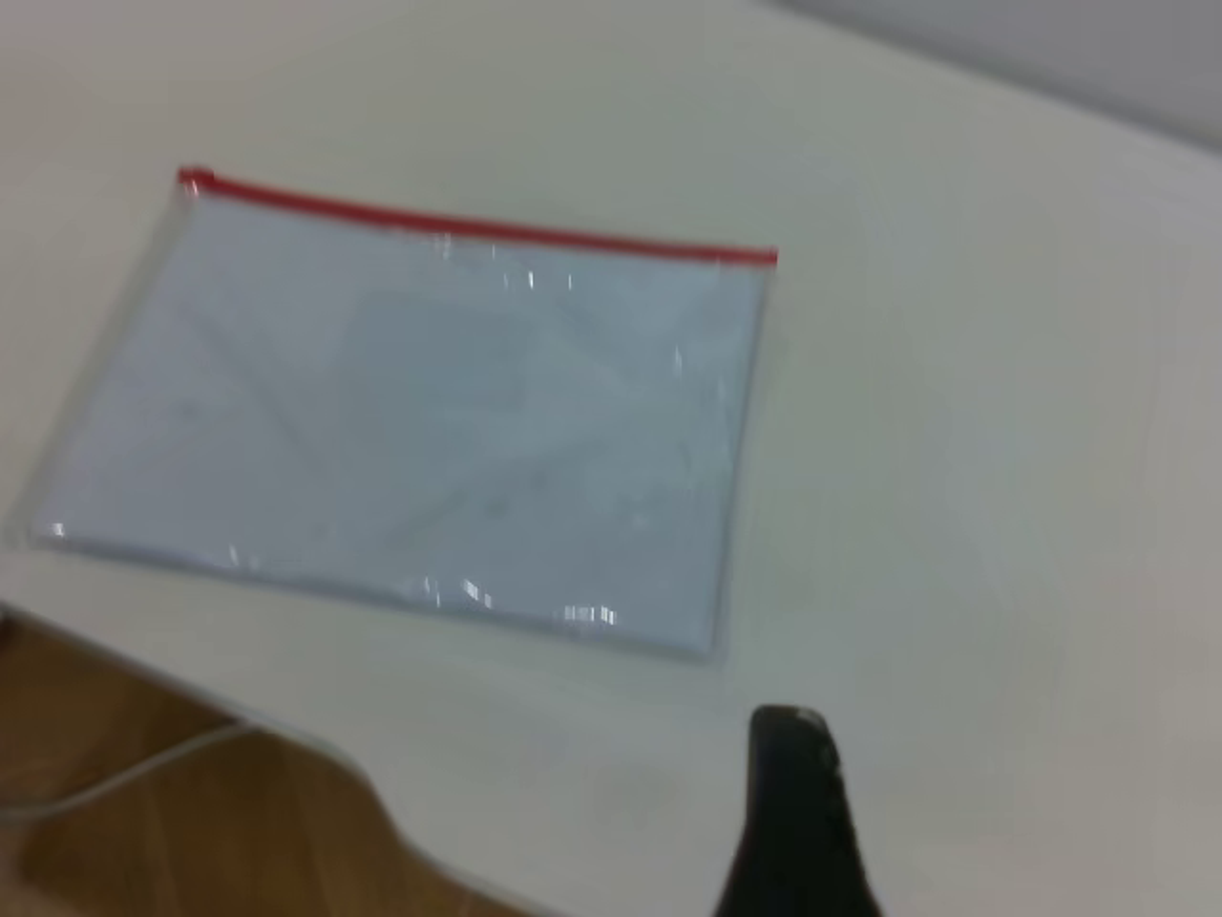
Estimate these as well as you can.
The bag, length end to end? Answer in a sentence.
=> My estimate is 31.4 cm.
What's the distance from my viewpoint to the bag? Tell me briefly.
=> 56.2 cm or so.
